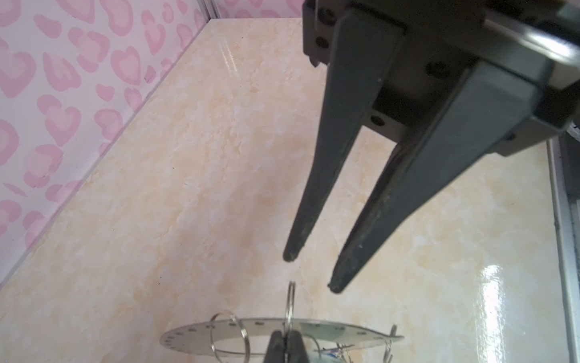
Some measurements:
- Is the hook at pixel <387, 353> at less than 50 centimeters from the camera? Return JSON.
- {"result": true}
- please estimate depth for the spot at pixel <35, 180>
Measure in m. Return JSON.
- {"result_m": 0.460}
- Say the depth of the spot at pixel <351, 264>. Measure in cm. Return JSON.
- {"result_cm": 9.2}
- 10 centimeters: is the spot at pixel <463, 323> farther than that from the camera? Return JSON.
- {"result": true}
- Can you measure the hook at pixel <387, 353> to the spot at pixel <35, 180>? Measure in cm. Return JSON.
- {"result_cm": 59.6}
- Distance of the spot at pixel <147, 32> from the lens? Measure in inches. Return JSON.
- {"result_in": 24.2}
